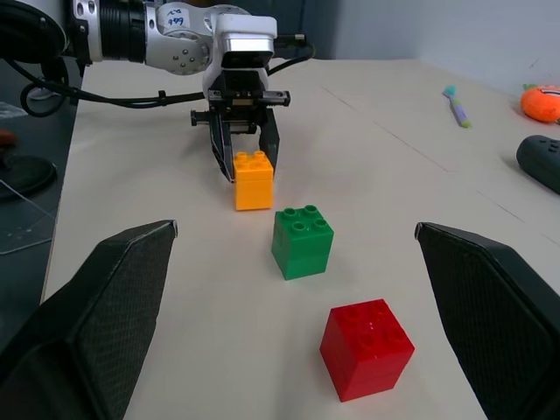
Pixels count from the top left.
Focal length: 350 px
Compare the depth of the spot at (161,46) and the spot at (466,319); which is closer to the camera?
The spot at (466,319)
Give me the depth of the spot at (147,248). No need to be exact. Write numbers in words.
Seven centimetres
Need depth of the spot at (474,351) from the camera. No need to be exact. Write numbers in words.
Seven centimetres
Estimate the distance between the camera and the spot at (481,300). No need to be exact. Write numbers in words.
Six centimetres
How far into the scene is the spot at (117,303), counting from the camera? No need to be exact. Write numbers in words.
Six centimetres
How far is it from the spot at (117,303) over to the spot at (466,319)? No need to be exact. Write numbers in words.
Seven centimetres
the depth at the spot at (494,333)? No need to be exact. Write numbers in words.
Six centimetres
